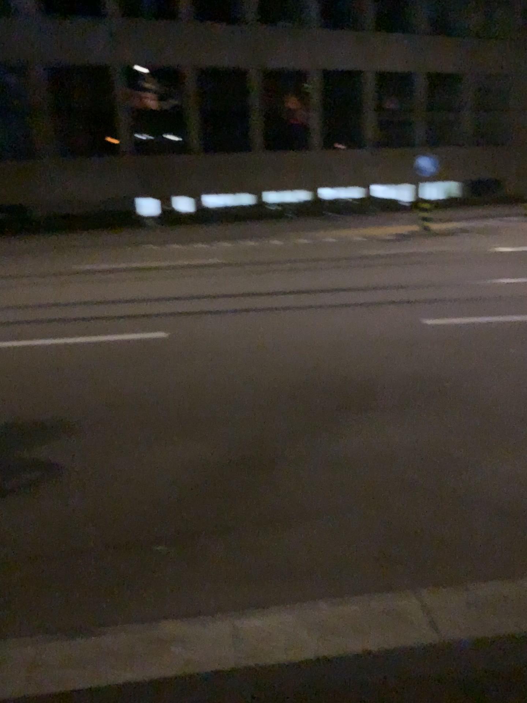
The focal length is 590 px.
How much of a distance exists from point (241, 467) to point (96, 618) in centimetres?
137

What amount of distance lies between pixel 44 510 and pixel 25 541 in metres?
0.27

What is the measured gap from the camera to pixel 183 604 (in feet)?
7.99

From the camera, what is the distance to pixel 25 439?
13.6ft

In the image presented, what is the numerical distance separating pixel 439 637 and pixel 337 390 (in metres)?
2.58

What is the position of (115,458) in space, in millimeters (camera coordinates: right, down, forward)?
(-937, 731, 3756)

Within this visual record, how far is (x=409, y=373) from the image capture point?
4.74 metres

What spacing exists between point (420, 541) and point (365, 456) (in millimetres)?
872

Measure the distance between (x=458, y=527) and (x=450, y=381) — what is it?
6.13 feet

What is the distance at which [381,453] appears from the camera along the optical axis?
361cm

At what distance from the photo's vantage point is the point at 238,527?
2.96 metres

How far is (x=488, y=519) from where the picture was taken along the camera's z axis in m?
2.92

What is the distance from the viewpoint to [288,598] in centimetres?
243

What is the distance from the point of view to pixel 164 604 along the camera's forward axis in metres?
2.44

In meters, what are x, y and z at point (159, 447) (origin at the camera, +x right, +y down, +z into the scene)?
(-0.68, 0.68, 3.88)

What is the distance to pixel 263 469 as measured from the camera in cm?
352

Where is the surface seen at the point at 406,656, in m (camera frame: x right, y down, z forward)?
(0.49, 1.05, 1.99)

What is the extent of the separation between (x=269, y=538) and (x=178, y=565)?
0.45 m
